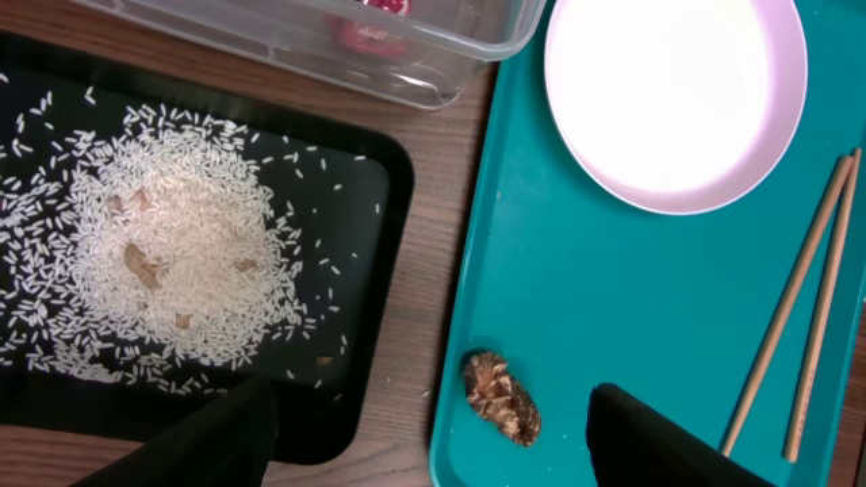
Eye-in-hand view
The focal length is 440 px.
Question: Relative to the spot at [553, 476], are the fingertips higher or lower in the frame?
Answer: Higher

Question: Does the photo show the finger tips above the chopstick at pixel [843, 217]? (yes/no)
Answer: No

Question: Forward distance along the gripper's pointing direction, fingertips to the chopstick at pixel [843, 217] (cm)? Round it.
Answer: 23 centimetres

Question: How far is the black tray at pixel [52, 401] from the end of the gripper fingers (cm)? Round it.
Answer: 27 centimetres

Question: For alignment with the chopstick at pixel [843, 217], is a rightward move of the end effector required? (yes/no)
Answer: Yes

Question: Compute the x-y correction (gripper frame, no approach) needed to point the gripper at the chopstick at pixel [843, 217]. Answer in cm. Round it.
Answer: Right 31 centimetres and down 5 centimetres

